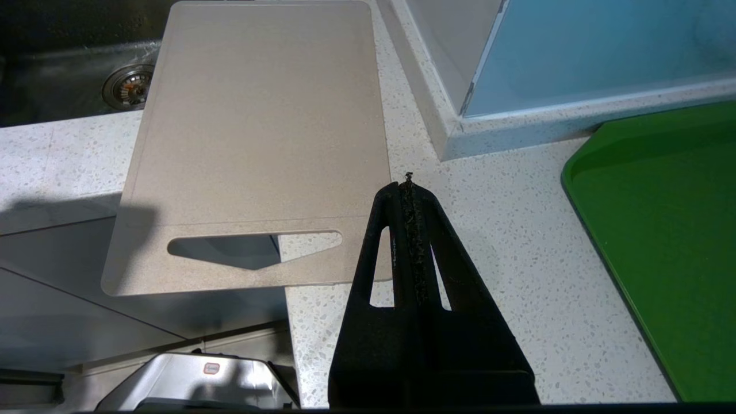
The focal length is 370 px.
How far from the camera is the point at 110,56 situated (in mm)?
737

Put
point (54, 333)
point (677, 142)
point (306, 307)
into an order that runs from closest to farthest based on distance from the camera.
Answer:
point (306, 307) < point (677, 142) < point (54, 333)

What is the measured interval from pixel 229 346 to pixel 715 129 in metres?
1.077

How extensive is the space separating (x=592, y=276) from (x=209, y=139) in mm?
398

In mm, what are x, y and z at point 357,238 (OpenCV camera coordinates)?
(-9, 27, 337)

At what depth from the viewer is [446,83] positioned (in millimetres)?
355

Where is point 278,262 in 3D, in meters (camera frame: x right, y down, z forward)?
(-0.080, 0.048, 0.333)

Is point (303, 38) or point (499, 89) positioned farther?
point (303, 38)

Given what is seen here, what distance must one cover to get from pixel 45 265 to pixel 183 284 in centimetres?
26.8

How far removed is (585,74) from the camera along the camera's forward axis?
0.339 metres

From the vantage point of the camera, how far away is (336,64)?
0.436 m

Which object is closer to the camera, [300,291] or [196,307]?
[300,291]

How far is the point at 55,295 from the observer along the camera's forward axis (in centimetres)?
52.8

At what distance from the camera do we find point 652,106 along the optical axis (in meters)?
0.392

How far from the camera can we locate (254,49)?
1.450 ft

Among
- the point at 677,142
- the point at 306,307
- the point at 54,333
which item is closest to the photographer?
the point at 306,307

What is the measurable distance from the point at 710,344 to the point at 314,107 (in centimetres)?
43.2

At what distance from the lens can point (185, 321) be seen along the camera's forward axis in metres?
0.813

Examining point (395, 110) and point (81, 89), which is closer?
point (395, 110)

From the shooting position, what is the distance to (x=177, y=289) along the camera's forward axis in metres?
0.312

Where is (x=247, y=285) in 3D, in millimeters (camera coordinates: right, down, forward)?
(-101, 65, 314)

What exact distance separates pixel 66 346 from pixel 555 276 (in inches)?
36.27

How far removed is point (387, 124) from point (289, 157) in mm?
112
